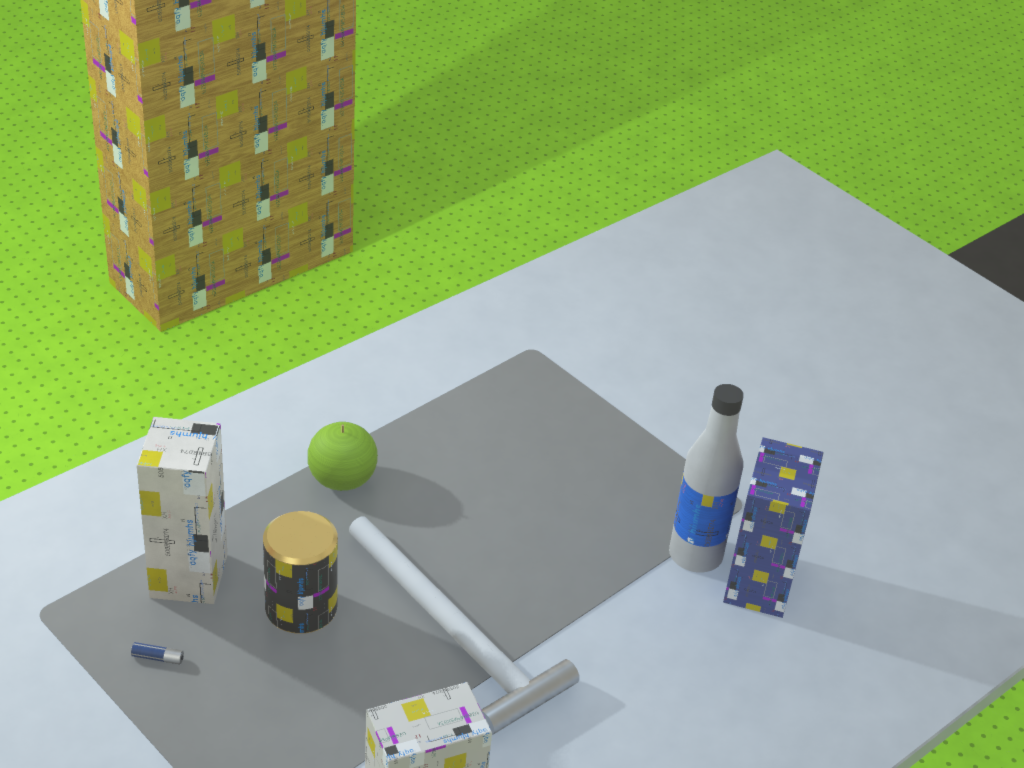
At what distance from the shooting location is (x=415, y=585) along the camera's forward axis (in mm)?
1761

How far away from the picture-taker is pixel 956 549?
1.89 meters

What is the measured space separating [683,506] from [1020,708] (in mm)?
1202

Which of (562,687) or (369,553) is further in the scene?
(369,553)

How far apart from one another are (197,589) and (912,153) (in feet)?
8.85

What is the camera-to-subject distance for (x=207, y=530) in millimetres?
1681

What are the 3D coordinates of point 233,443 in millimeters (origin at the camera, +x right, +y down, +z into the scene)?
(-319, 68, 1941)

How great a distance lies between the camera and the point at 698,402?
80.90 inches

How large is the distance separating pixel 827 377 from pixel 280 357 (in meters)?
1.43

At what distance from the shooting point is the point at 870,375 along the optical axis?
211.8 cm

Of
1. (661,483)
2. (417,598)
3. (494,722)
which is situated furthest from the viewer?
(661,483)

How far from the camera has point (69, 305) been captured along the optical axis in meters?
3.34

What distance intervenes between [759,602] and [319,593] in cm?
46.5

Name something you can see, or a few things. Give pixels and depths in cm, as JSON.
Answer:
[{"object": "battery", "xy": [157, 653], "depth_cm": 168.1}, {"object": "box", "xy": [773, 526], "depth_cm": 171.9}]

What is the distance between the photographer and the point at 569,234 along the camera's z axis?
364.6 cm

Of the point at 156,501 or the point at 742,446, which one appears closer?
the point at 156,501

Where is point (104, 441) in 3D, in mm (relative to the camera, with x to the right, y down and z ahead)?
(-734, 104, 3052)

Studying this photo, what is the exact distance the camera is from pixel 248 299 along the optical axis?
339.5 centimetres
